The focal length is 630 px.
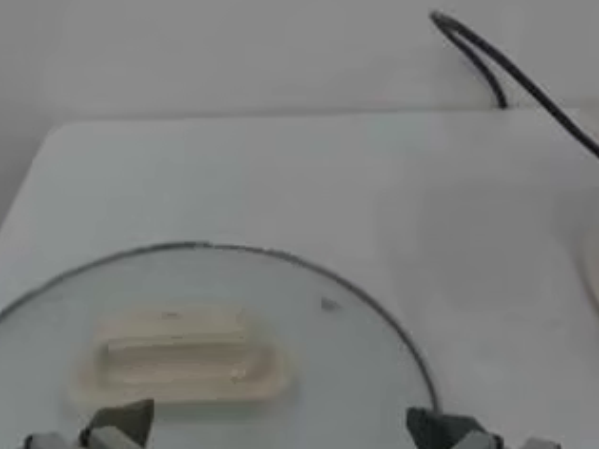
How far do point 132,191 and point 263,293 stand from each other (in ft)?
0.549

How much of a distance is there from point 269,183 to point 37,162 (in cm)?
20.7

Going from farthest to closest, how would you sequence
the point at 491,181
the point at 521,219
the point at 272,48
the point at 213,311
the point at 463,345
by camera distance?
the point at 272,48, the point at 491,181, the point at 521,219, the point at 463,345, the point at 213,311

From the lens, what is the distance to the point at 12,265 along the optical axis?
1.402 ft

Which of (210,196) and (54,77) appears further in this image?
(54,77)

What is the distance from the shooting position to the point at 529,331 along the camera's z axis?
1.316 feet

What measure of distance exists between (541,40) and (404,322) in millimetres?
357

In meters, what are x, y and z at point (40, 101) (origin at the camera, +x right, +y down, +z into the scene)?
(-0.246, -0.116, 0.584)

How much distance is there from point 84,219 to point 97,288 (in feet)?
0.298

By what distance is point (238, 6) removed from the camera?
0.564 metres

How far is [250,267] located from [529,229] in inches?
8.55

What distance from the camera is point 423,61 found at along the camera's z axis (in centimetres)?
61.7

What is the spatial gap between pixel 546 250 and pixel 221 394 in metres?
0.279

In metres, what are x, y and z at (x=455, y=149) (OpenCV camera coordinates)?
(0.138, -0.066, 0.581)

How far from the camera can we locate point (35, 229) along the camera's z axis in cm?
46.2

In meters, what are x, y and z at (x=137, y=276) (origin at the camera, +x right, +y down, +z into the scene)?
(-0.109, 0.035, 0.412)

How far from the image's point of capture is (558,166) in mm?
564

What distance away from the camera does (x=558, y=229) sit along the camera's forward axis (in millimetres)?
489

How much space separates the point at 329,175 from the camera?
53.8 cm

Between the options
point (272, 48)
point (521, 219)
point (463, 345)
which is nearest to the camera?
point (463, 345)

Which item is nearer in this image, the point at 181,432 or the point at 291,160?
the point at 181,432

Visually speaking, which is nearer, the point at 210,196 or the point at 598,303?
the point at 598,303

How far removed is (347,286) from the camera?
0.420 meters
